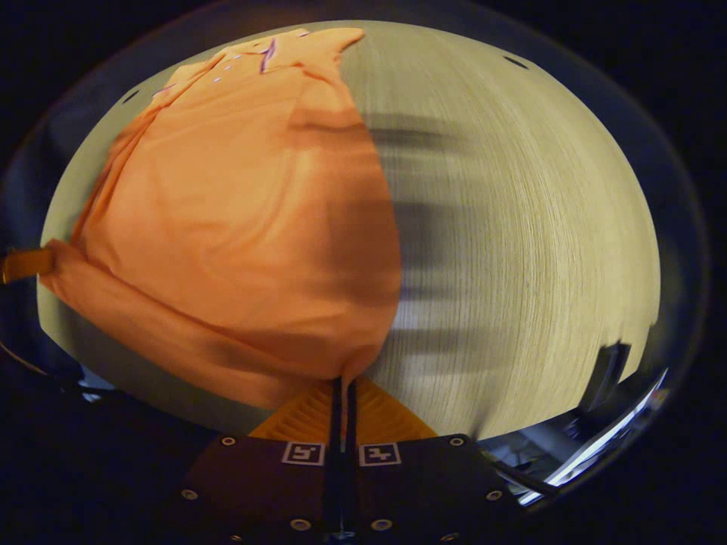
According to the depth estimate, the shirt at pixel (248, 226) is 12.8 cm from the camera.
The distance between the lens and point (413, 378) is 12.8 cm.
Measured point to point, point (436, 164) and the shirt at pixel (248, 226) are 12.7 cm apart.
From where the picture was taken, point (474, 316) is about 13.2 cm away.
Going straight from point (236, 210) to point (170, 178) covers 7.8 cm.
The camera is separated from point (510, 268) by 13.6 cm.
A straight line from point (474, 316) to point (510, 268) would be 4.3 cm long.
